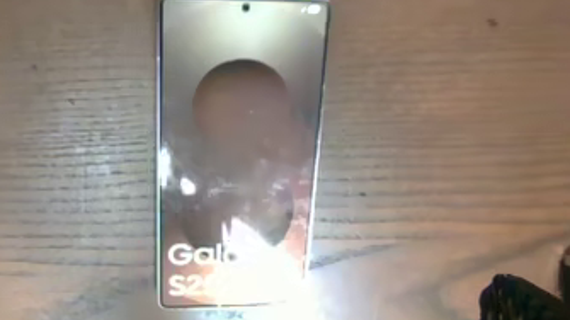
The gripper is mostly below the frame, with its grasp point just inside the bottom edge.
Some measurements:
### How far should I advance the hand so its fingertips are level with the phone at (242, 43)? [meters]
roughly 0.164 meters

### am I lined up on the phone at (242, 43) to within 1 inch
yep

